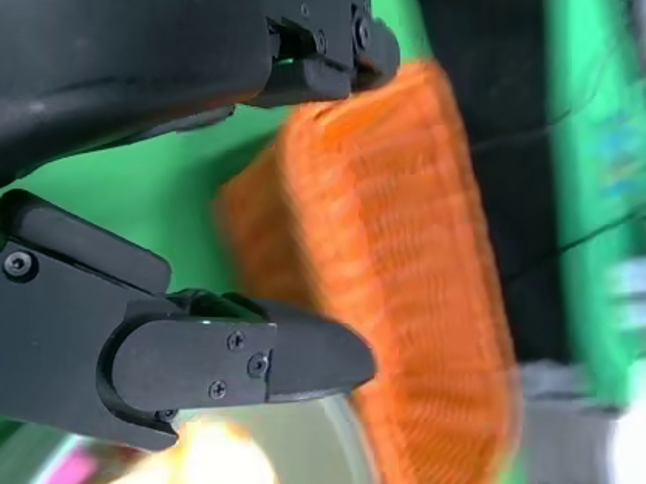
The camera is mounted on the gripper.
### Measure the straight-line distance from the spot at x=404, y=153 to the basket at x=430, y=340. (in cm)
14.5 centimeters

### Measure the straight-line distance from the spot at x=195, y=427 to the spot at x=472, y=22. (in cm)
74.1 centimeters

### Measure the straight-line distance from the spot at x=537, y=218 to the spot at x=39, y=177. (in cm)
74.7 centimeters

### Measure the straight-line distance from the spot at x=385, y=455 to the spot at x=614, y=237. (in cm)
71.6 centimeters

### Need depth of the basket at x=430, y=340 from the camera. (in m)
0.468 meters.

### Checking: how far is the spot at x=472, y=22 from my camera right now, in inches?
It's roughly 31.9 inches from the lens.

